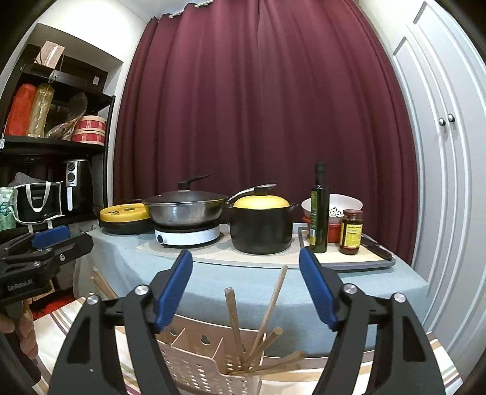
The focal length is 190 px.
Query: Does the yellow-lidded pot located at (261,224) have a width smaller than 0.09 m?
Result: No.
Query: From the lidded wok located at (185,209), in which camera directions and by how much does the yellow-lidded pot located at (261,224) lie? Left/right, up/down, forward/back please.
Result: Right 0.235 m, down 0.044 m and back 0.011 m.
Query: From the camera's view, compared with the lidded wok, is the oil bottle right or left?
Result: Right.
